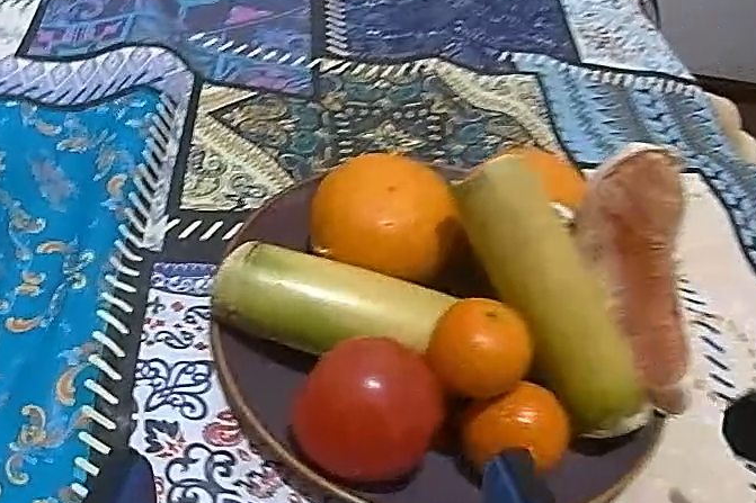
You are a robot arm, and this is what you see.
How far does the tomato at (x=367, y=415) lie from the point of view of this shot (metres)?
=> Its depth is about 0.208 metres.
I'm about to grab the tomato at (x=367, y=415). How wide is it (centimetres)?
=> That'd be about 4.5 centimetres.
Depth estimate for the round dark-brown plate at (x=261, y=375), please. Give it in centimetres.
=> Somewhere near 25.0 centimetres.
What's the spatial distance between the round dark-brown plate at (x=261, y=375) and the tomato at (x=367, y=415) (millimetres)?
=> roughly 55 millimetres
